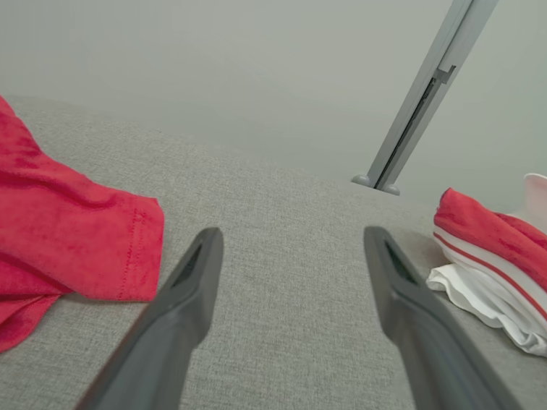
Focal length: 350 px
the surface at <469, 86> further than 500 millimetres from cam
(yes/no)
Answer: yes
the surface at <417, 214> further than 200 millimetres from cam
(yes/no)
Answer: yes
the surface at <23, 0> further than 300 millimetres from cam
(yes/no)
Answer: yes
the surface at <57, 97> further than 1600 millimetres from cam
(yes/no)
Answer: no
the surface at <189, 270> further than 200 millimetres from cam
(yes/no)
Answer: no
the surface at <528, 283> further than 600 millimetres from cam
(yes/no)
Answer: no
